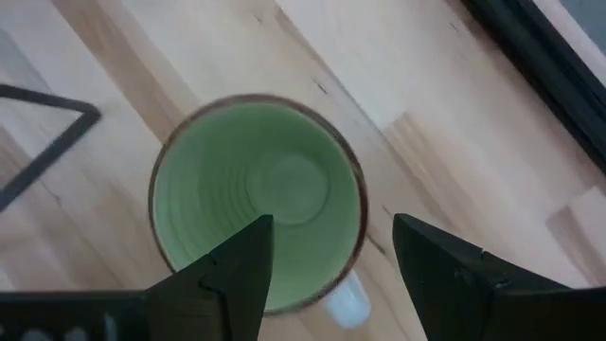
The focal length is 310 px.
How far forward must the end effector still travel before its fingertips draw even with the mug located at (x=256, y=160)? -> Approximately 10.0 centimetres.
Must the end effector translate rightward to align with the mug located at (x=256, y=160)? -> No
